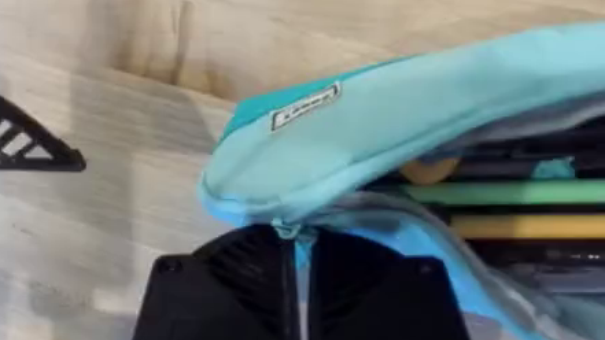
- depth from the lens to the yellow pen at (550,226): 21 centimeters
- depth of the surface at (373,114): 20 centimeters
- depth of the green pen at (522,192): 22 centimeters
